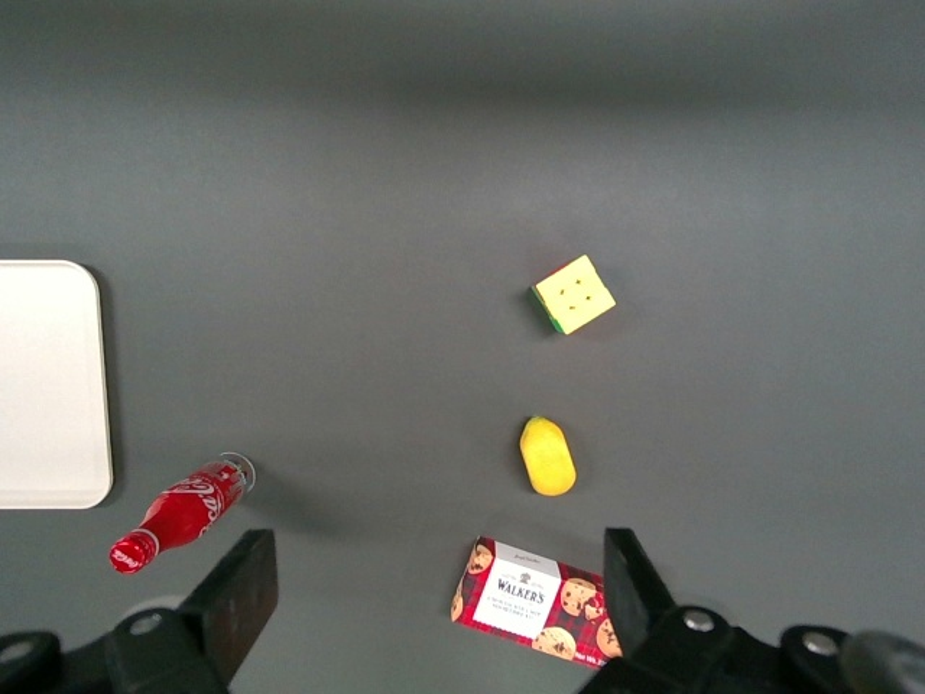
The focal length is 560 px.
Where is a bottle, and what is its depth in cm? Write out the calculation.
Position in the image: (184, 509)
Endpoints: (166, 491), (197, 536)
Size in the image = sqrt((197 - 166)^2 + (536 - 491)^2) = 55 px
True size: about 4.9 cm
Depth = focal length * true size / size in the image = 560 * 4.9 / 55 = 49.9 cm
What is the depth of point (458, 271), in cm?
58.2
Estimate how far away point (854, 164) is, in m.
0.575
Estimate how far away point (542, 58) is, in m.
0.561
